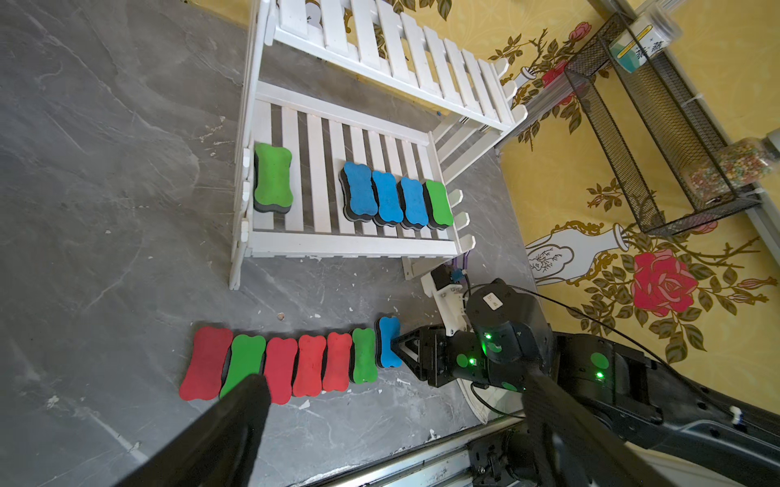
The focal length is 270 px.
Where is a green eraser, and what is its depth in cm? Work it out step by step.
Pixel: (272, 158)
Edge pixels: (273, 211), (274, 146)
Apparent size = sqrt((274 - 273)^2 + (211 - 146)^2) = 65 px
Real size ≈ 7.0 cm
Distance from the camera = focal length * real size / apparent size = 270 * 7.0 / 65 = 29.1 cm
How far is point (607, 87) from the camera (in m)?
0.69
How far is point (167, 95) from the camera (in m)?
0.41
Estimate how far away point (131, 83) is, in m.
0.39
